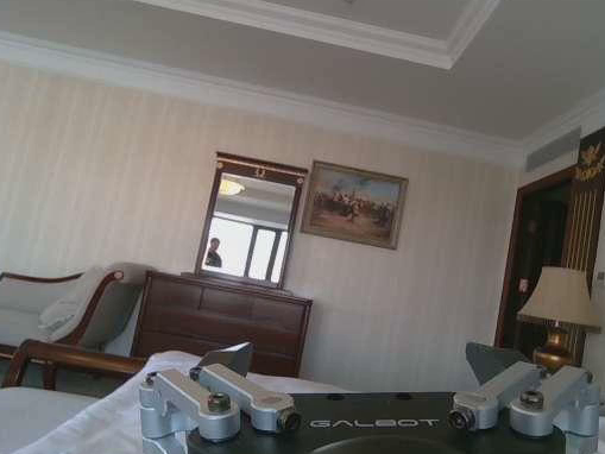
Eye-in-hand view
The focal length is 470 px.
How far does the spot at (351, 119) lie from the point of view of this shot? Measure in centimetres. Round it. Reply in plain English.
The distance from the camera to the spot at (351, 119) is 380 centimetres.
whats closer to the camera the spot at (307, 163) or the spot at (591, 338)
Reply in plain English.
Of the spot at (307, 163) and the spot at (591, 338), nearest the camera position is the spot at (591, 338).
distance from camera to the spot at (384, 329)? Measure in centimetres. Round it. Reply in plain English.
The scene depth at the spot at (384, 329) is 360 centimetres.
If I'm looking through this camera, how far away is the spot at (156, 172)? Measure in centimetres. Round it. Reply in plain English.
From the viewpoint of this photo, the spot at (156, 172) is 370 centimetres away.
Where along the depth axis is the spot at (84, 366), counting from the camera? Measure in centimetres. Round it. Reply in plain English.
From where the picture was taken, the spot at (84, 366) is about 172 centimetres away.
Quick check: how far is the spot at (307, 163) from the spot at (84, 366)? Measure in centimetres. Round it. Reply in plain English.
Measured in 3D, the distance from the spot at (307, 163) to the spot at (84, 366) is 241 centimetres.
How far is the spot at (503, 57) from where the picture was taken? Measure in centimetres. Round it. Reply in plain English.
The distance from the camera to the spot at (503, 57) comes out to 265 centimetres.
